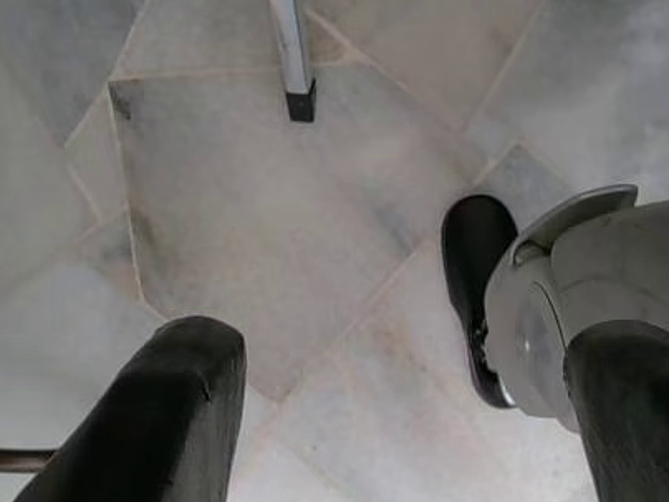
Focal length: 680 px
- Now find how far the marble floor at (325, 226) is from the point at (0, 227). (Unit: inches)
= 12.6
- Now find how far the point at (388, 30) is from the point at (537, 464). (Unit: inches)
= 16.6
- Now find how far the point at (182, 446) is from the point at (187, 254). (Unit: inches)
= 23.3
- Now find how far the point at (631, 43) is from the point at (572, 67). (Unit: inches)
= 2.1
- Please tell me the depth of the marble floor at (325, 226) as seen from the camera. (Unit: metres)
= 0.624
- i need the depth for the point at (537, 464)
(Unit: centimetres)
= 61.0
